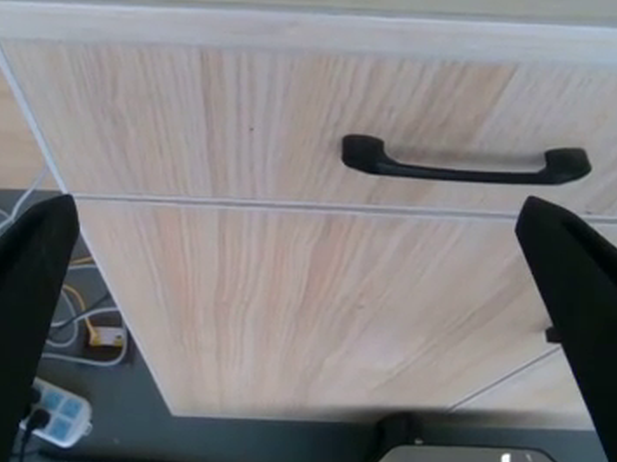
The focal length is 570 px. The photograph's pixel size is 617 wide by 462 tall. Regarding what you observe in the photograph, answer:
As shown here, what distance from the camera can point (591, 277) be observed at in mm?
104

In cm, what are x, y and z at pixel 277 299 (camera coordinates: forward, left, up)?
(47.9, 2.6, -5.6)

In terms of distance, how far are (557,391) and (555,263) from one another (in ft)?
2.44

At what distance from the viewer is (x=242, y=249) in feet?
1.30

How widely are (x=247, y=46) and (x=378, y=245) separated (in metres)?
0.20

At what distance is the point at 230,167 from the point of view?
31.3cm

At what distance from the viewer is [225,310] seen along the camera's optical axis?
1.629 ft

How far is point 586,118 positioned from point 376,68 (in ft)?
0.36

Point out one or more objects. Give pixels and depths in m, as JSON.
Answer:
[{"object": "black handle", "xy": [466, 176], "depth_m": 0.295}]

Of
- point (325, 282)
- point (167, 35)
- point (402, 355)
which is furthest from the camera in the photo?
point (402, 355)

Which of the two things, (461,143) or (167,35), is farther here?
(461,143)

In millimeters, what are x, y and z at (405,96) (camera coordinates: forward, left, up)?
(267, -44, 61)

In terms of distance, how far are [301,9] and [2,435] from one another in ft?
0.59

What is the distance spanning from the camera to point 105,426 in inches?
36.52

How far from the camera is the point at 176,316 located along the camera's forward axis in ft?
1.68

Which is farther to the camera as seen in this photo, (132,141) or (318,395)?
(318,395)

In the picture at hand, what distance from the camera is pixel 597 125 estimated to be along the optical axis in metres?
0.29

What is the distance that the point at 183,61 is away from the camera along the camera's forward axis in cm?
24.0
